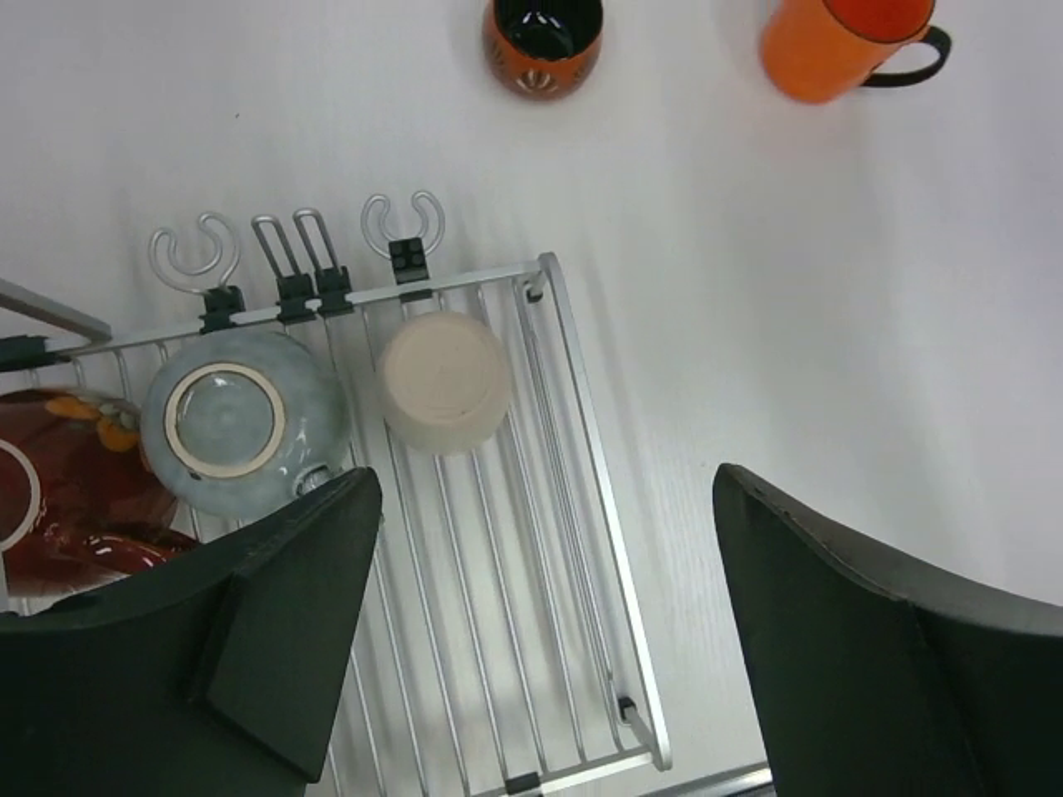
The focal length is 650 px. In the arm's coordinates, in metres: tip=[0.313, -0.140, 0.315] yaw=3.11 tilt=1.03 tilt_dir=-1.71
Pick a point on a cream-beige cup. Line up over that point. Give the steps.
Cream-beige cup: at (440, 382)
Going straight down, the gripper lands at: (473, 492)
Offset right in the image ≈ -0.024 m
Offset up in the image ≈ 0.047 m
Image right, in the arm's axes = (cos(yaw), sin(yaw)) = (cos(3.11), sin(3.11)) = (-1.000, 0.032)
Image up, in the arm's axes = (-sin(yaw), cos(yaw)) = (-0.032, -1.000)
Move = offset right * image right + offset up * image up = -0.024 * (-1.000, 0.032) + 0.047 * (-0.032, -1.000) = (0.022, -0.048) m
Goal = tip + move = (0.313, -0.140) + (0.022, -0.048) = (0.335, -0.188) m
Length of the move = sqrt(0.022^2 + (-0.048)^2) = 0.053 m
Lined up before the move (within 0.02 m)? 0.053 >= 0.02, so no
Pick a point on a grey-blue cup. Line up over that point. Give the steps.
Grey-blue cup: at (235, 420)
Going straight down, the gripper lands at: (473, 492)
Offset right in the image ≈ -0.117 m
Offset up in the image ≈ 0.031 m
Image right, in the arm's axes = (cos(yaw), sin(yaw)) = (cos(3.11), sin(3.11)) = (-1.000, 0.032)
Image up, in the arm's axes = (-sin(yaw), cos(yaw)) = (-0.032, -1.000)
Move = offset right * image right + offset up * image up = -0.117 * (-1.000, 0.032) + 0.031 * (-0.032, -1.000) = (0.116, -0.035) m
Goal = tip + move = (0.313, -0.140) + (0.116, -0.035) = (0.429, -0.175) m
Length of the move = sqrt(0.116^2 + (-0.035)^2) = 0.121 m
Lined up before the move (within 0.02 m)? 0.121 >= 0.02, so no
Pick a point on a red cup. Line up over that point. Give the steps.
Red cup: at (50, 500)
Going straight down, the gripper lands at: (473, 492)
Offset right in the image ≈ -0.197 m
Offset up in the image ≈ -0.004 m
Image right, in the arm's axes = (cos(yaw), sin(yaw)) = (cos(3.11), sin(3.11)) = (-1.000, 0.032)
Image up, in the arm's axes = (-sin(yaw), cos(yaw)) = (-0.032, -1.000)
Move = offset right * image right + offset up * image up = -0.197 * (-1.000, 0.032) + (-0.004) * (-0.032, -1.000) = (0.197, -0.002) m
Goal = tip + move = (0.313, -0.140) + (0.197, -0.002) = (0.510, -0.142) m
Length of the move = sqrt(0.197^2 + (-0.002)^2) = 0.197 m
Lined up before the move (within 0.02 m)? 0.197 >= 0.02, so no
